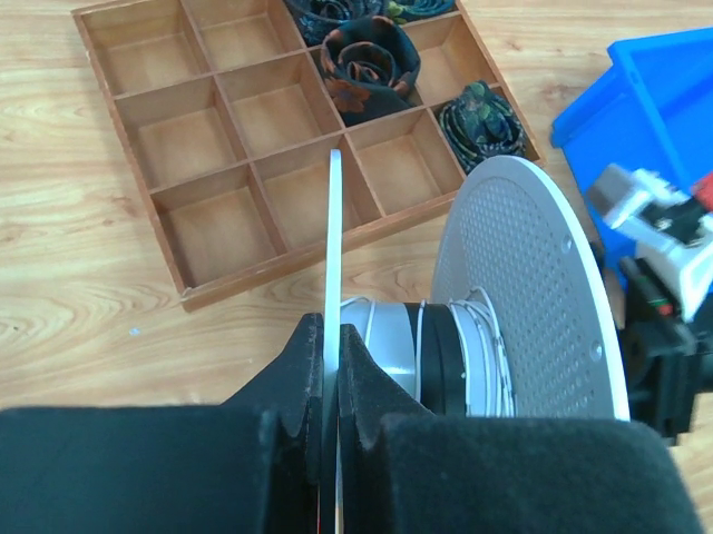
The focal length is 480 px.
- the spot at [397, 188] compared to the spot at [578, 379], nearer: The spot at [578, 379]
- the spot at [408, 118] observed depth: 43.9 centimeters
- depth of the spot at [59, 340]: 35.5 centimeters
- additional distance the spot at [272, 129] beyond the spot at [320, 332]: 31.2 centimeters
- lens-to-spot at [60, 383] distance: 34.8 centimeters
- the spot at [272, 129] to the spot at [578, 379] dist: 38.1 centimeters
